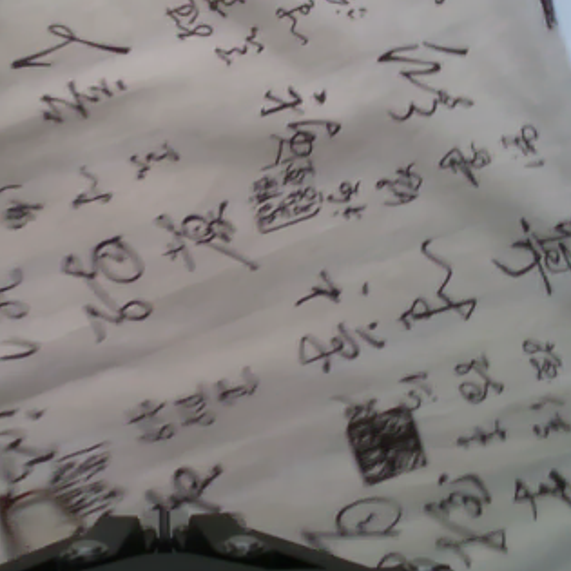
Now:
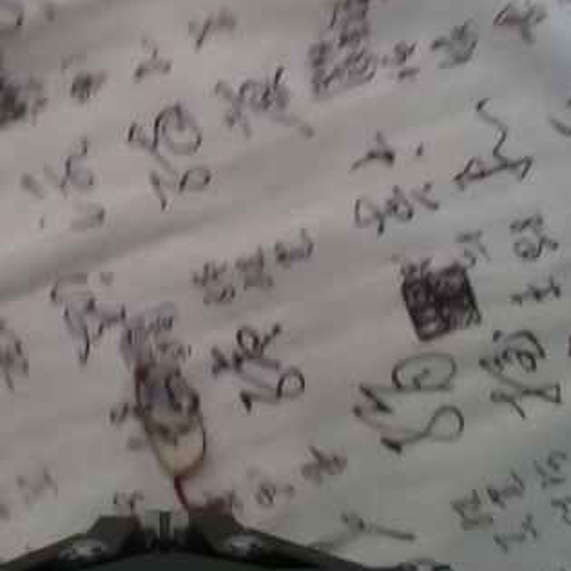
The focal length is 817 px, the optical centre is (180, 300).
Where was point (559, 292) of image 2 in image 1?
[504, 435]
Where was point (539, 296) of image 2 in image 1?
[484, 439]
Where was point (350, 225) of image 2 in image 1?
[295, 363]
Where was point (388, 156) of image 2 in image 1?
[333, 293]
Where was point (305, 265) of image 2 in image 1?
[248, 403]
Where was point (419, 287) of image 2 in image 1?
[365, 428]
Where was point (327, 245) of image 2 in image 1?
[271, 383]
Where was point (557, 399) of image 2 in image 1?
[502, 546]
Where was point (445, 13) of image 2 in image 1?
[390, 154]
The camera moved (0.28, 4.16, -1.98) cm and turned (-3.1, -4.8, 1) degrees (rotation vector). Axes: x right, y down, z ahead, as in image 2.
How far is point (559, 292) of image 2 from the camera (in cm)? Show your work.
Same point in image 1: (504, 435)
Lens distortion: small
With the camera's turn undone = (504, 435) rotated by (3.1, 4.8, -1) degrees = (585, 388)
Parallax in y = 388 − 292 = 96 px
Pixels from centre = 388 − 300 = 88 px
Depth = (focal length × move down − pixels from centre × move ahead) ÷ parallax = (817 × 4.16 − 88 × (-1.98)) ÷ 96 = (3398.72 − (-174.24)) ÷ 96 = 3572.96 ÷ 96 = 37.2 cm
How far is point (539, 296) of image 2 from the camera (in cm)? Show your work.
Same point in image 1: (484, 439)
Lens distortion: small
With the camera's turn undone = (484, 439) rotated by (3.1, 4.8, -1) degrees = (564, 392)
Parallax in y = 392 − 296 = 96 px
Pixels from centre = 392 − 300 = 92 px
Depth = (focal length × move down − pixels from centre × move ahead) ÷ parallax = (817 × 4.16 − 92 × (-1.98)) ÷ 96 = (3398.72 − (-182.16)) ÷ 96 = 3580.88 ÷ 96 = 37.3 cm
